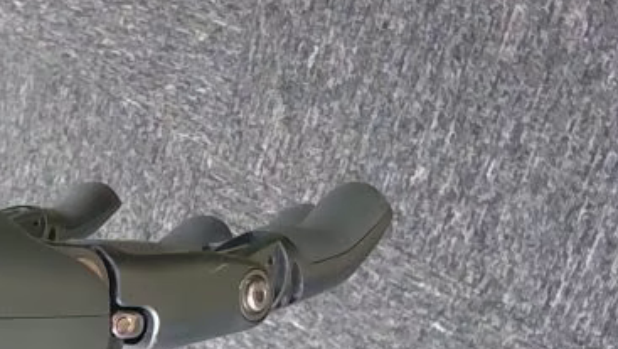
The distance from the camera to pixel (278, 14) is 444 millimeters.
How much farther pixel (191, 186) is than pixel (580, 32) from the camera: 104 millimeters.
The camera depth at pixel (223, 86) is 467 millimeters.
The distance between the lens and pixel (346, 319) is 446 millimeters.
